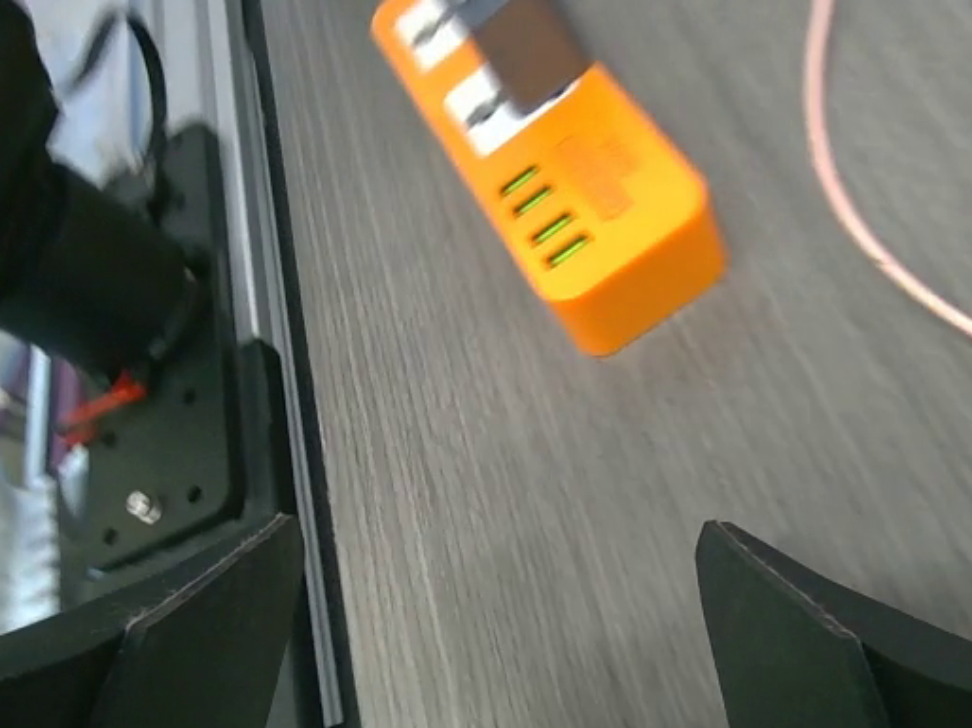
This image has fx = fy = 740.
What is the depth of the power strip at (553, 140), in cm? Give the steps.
Actual size ≈ 4.8 cm
Edges: (475, 193), (624, 94)
Size in pixels = sqrt((624 - 475)^2 + (193 - 94)^2) = 179 px
Depth = focal length * actual size / size in pixels = 740 * 4.8 / 179 = 19.8 cm
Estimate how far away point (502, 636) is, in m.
0.20
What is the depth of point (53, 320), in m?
0.24
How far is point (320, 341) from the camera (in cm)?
26.2
